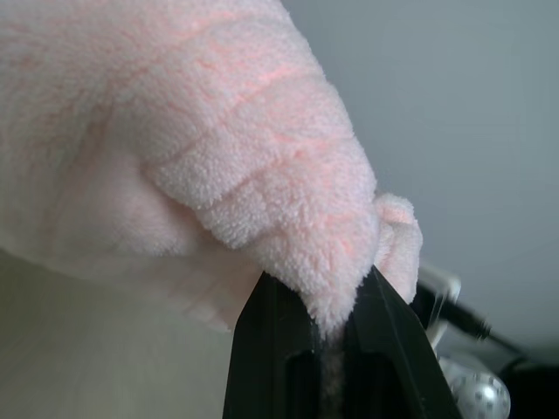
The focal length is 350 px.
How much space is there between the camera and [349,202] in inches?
2.63

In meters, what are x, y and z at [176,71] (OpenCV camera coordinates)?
(-0.018, -0.025, 0.061)

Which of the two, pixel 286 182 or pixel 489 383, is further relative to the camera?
pixel 489 383

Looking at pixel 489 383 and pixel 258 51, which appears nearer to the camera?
pixel 258 51

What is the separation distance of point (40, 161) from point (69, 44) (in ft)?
0.09

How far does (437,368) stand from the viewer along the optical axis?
0.201ft

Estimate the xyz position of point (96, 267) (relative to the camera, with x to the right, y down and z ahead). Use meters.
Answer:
(-0.053, 0.017, 0.100)

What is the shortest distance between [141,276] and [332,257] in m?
0.07

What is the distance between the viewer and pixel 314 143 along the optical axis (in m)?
0.07

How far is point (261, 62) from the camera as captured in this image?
0.07 metres

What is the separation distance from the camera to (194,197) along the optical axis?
65 mm

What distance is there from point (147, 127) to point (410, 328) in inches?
2.43

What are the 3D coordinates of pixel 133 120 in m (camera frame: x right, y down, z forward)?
(-0.027, -0.017, 0.063)

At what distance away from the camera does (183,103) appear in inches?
2.39

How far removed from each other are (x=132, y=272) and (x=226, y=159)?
61 millimetres

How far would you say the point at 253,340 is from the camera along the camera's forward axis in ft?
0.21

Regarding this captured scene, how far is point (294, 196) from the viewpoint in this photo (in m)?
0.06

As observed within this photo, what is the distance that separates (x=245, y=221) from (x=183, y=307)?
0.08m

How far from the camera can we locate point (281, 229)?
6.4 cm

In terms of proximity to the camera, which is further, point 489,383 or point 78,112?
point 489,383

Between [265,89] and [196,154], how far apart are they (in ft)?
0.06
